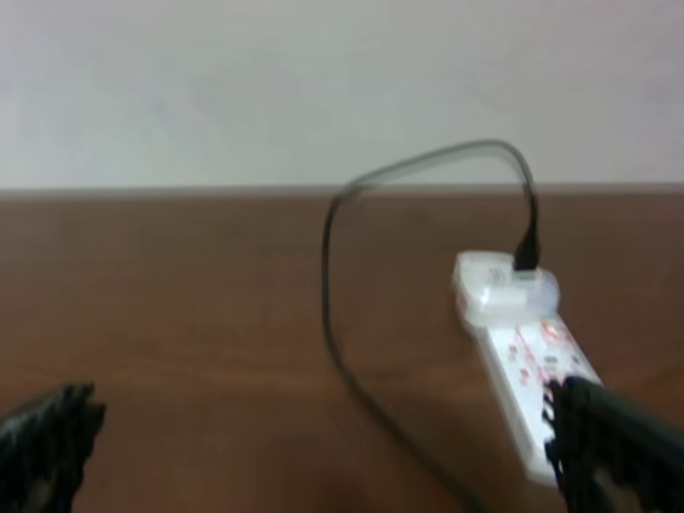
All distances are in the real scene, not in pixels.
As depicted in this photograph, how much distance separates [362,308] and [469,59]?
0.34 m

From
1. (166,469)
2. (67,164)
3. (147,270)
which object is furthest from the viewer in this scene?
(67,164)

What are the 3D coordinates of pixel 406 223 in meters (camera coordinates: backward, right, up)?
(-0.544, 0.075, 0.039)

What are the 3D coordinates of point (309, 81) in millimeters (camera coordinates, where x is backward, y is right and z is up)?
(-557, -39, 212)

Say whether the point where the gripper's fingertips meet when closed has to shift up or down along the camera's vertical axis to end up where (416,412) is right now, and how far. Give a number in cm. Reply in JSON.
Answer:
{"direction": "down", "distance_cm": 7.3}

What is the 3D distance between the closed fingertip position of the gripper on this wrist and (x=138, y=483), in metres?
0.24

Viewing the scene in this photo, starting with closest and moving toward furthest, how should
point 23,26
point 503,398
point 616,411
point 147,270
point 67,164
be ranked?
point 616,411 → point 503,398 → point 147,270 → point 23,26 → point 67,164

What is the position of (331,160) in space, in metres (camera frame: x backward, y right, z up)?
(-0.610, -0.015, 0.127)

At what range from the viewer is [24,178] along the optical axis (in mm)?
611

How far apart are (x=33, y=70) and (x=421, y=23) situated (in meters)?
0.47

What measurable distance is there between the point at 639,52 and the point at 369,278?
1.377 ft

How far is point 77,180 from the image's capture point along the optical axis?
61.4 centimetres

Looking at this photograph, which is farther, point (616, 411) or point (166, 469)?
point (166, 469)

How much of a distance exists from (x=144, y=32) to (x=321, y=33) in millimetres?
206

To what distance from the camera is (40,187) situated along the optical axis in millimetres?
619

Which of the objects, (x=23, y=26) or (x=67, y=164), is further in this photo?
(x=67, y=164)

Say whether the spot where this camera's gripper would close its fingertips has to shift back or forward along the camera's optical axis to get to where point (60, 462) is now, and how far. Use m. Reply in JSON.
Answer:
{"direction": "back", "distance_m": 0.019}

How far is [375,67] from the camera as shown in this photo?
0.55 metres

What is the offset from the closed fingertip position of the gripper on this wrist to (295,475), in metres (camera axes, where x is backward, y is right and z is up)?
(-0.186, -0.022, -0.099)

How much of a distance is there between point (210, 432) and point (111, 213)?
38.1cm

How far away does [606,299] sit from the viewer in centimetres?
42.4

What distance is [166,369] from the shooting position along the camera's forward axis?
0.35 meters

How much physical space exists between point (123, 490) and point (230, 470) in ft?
0.21

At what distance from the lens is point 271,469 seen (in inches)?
11.17

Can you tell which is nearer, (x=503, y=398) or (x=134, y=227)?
(x=503, y=398)

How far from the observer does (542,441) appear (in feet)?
0.92

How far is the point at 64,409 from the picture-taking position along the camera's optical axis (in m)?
0.08
